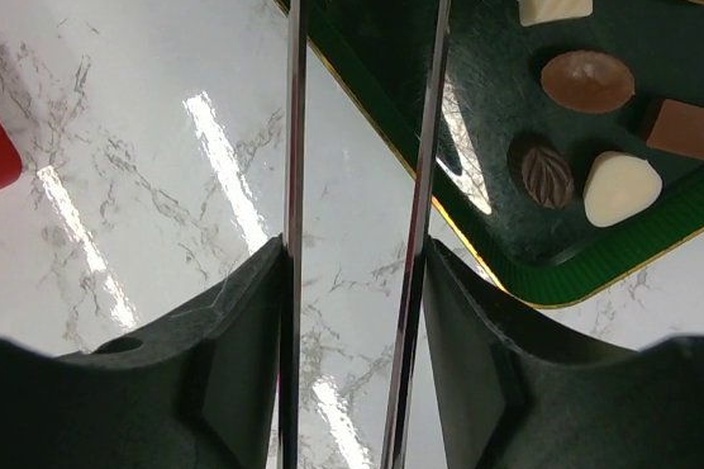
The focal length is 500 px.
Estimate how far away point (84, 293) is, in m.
0.270
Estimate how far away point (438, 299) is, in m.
0.119
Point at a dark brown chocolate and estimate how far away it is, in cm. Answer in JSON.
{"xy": [537, 164], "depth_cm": 21.7}
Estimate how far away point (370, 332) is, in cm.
27.2
